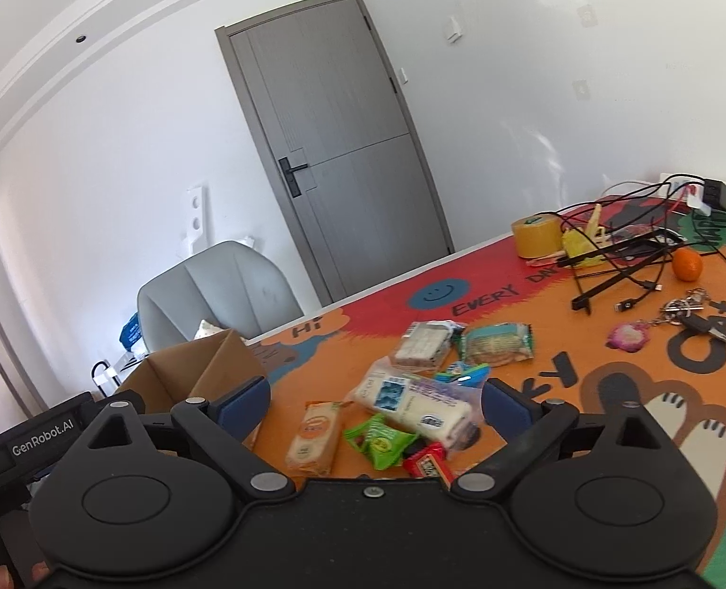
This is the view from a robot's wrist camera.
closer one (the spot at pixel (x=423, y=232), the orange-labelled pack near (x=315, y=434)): The orange-labelled pack near (x=315, y=434)
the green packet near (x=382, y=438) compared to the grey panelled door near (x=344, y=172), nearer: The green packet
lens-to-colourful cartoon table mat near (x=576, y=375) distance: 10.2 inches
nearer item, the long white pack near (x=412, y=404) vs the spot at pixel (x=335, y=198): The long white pack near (x=412, y=404)
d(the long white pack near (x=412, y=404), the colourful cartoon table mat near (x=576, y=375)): 5.7 inches
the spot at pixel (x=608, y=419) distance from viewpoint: 2.8 inches
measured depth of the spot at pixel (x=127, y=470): 2.0 inches
